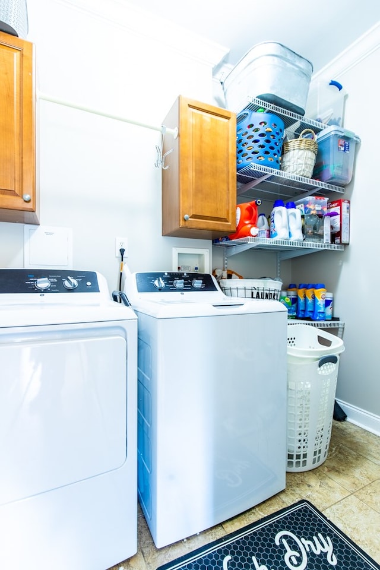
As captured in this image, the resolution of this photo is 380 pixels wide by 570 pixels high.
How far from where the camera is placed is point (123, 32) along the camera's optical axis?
70.6 inches

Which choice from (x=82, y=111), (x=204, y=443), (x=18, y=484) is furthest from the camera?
(x=82, y=111)

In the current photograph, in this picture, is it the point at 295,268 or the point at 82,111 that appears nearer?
the point at 82,111

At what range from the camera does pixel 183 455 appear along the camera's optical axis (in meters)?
1.06

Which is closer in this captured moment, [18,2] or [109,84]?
[18,2]

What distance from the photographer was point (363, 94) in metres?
2.02

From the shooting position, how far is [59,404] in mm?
874

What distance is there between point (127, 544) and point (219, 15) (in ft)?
9.44

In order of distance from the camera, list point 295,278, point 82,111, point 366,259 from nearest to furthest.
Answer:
point 82,111 < point 366,259 < point 295,278

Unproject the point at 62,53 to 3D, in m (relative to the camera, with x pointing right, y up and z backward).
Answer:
(-0.77, 1.40, -1.64)

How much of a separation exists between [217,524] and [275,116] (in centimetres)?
230

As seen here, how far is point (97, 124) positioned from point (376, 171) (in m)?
1.95

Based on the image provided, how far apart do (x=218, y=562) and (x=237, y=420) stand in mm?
485

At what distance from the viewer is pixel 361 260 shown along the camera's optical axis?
6.68ft

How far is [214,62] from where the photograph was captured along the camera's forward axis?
2070 mm

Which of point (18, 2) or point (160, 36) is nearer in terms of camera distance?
point (18, 2)

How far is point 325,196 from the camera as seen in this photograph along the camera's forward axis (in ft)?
7.70

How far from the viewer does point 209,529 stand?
115 centimetres

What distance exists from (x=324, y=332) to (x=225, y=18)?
7.17ft

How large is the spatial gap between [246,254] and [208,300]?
91cm

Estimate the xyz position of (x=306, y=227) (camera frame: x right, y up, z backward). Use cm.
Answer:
(88, 44, -206)

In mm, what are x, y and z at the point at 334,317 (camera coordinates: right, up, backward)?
(1179, -264, -2221)

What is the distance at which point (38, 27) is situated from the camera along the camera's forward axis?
159 centimetres
